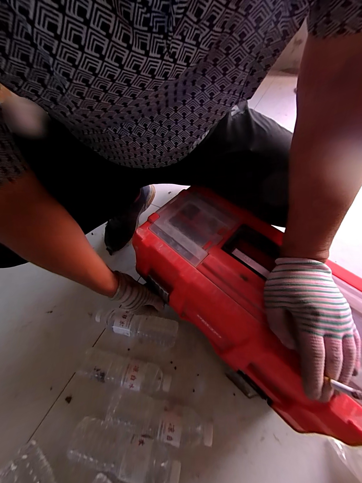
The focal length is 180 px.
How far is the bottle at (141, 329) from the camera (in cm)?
47.2
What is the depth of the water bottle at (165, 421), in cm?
38.2
